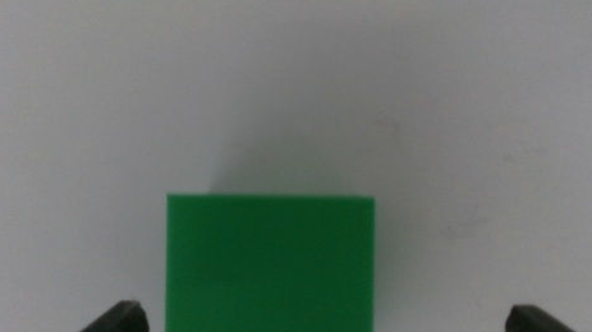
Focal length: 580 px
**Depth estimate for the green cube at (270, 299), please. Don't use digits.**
Five inches.

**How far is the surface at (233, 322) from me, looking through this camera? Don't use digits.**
Five inches.

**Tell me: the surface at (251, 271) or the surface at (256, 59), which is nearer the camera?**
The surface at (251, 271).

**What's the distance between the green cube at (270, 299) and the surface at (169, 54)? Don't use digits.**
Four inches.

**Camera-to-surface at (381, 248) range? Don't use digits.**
Eight inches.

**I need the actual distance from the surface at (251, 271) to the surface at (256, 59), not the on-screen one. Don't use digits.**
Three inches.

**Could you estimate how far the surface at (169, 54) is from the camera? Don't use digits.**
Seven inches.

